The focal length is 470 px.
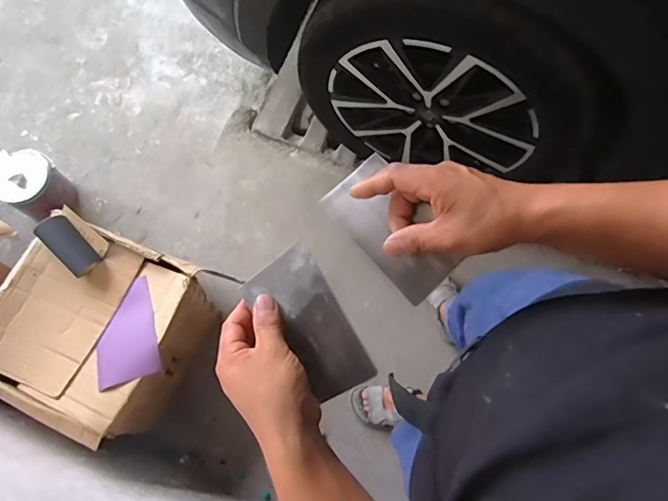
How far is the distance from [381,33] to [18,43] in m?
1.43

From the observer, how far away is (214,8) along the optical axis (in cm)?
113.6

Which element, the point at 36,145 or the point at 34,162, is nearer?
the point at 34,162

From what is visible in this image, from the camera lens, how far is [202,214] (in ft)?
4.82

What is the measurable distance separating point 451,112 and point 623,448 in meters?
1.01

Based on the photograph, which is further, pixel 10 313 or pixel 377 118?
pixel 377 118

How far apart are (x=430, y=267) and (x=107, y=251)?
0.90 meters

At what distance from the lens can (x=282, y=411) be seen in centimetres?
35.4

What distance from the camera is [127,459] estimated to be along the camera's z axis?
1069mm

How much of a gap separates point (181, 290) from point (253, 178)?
58.1 cm

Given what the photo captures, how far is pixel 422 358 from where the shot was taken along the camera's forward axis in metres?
1.30

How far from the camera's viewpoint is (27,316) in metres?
1.04

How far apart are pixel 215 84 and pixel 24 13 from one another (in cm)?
78.7

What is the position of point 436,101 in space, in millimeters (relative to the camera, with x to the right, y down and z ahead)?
(243, -353, 1143)

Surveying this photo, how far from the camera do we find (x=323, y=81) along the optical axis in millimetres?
1198

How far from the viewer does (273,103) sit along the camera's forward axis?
5.179 feet

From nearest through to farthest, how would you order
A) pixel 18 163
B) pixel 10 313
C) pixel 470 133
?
1. pixel 10 313
2. pixel 470 133
3. pixel 18 163

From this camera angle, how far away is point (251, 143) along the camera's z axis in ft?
5.09

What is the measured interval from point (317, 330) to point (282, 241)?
1067 millimetres

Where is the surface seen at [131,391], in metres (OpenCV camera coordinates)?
(-0.423, 0.295, 0.978)

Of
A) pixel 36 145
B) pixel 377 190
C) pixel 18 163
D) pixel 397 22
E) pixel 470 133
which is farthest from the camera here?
pixel 36 145

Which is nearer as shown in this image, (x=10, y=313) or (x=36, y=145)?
(x=10, y=313)

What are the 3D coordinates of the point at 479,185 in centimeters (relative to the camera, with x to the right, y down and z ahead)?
(10.9, -4.9, 36.0)
